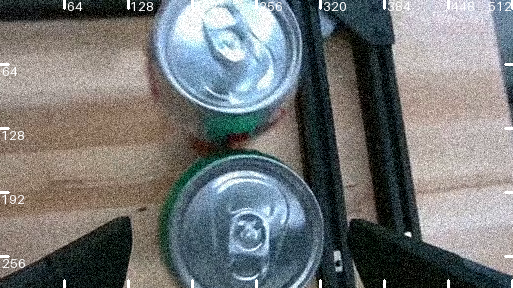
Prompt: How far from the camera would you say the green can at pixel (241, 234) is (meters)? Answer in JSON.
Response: {"estimate_m": 0.104}

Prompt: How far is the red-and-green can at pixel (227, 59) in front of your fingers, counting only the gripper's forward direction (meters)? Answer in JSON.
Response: {"estimate_m": 0.025}

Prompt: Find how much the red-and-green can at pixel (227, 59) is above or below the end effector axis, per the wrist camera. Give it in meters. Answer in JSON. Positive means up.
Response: {"up_m": 0.055}

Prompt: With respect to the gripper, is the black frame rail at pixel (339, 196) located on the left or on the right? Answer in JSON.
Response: {"estimate": "right"}

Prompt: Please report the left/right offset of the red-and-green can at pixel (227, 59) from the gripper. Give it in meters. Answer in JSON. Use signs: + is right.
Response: {"right_m": -0.007}

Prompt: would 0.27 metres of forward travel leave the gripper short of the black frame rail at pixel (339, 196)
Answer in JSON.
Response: {"estimate": false}

